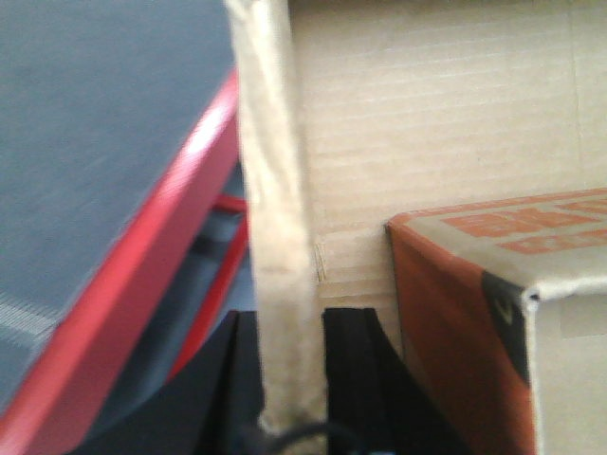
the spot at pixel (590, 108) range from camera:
9.5 inches.
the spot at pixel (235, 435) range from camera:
2.9 inches.
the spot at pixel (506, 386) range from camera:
4.2 inches.
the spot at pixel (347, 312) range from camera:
4.0 inches.
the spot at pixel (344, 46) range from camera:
8.9 inches.
